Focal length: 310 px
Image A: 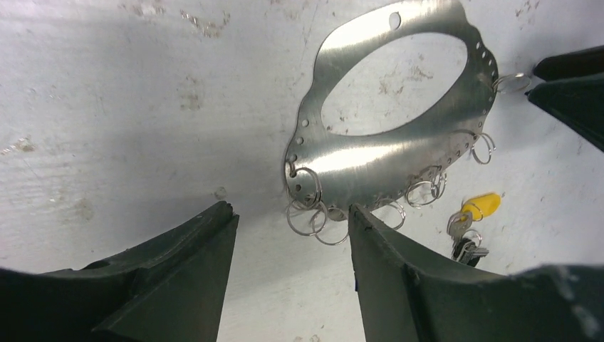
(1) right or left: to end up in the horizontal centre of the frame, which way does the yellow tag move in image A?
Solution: Left
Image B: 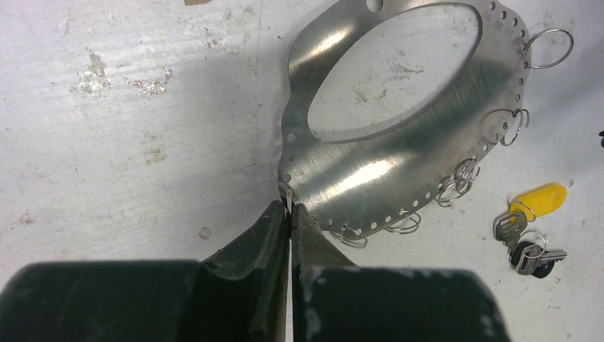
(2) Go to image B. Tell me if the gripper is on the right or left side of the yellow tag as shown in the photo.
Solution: Left
